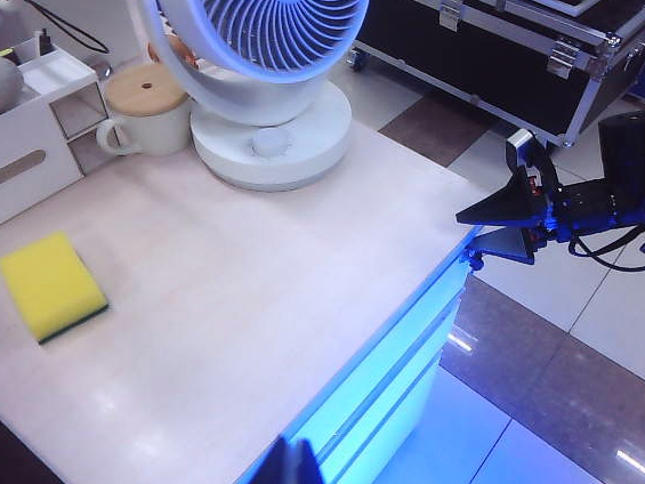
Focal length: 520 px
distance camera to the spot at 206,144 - 62.7 centimeters
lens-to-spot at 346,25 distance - 53.8 centimeters
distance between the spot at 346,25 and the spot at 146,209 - 30.9 centimeters
